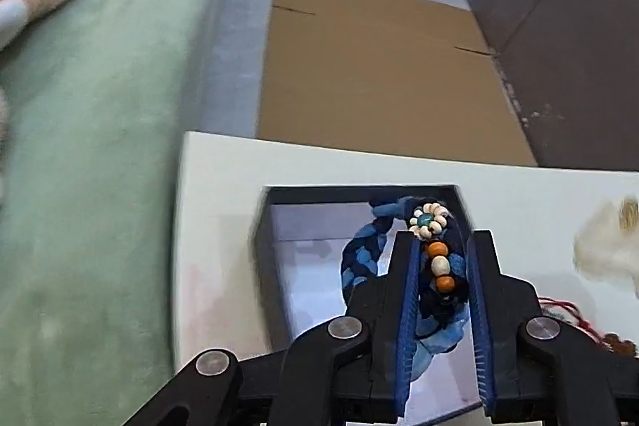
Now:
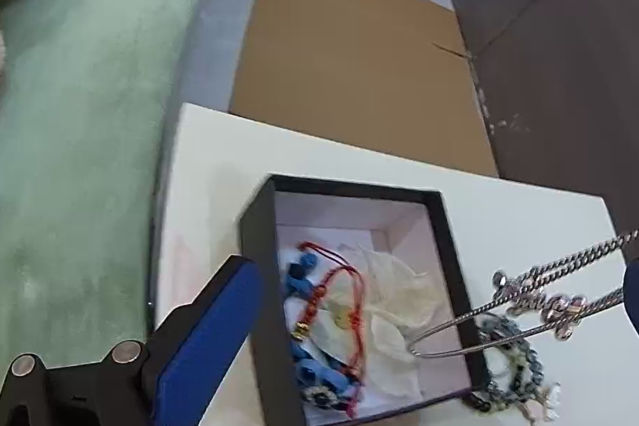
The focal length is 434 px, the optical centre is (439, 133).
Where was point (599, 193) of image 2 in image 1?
[636, 168]
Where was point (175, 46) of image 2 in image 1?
[176, 79]
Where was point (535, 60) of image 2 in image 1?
[557, 46]
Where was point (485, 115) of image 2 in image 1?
[517, 109]
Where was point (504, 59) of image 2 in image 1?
[527, 50]
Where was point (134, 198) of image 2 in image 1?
[145, 231]
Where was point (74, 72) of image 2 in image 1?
[77, 117]
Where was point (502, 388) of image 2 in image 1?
hidden
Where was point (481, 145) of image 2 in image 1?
[515, 139]
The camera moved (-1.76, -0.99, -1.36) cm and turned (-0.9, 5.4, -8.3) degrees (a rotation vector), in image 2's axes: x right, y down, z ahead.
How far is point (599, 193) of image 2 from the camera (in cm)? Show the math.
Match in image 1: (636, 168)
Lens distortion: too large to triangulate
Depth by eye ~ 87.4 cm
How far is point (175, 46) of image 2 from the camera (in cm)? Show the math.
Match in image 1: (176, 79)
Lens distortion: too large to triangulate
Depth by eye ~ 26.0 cm
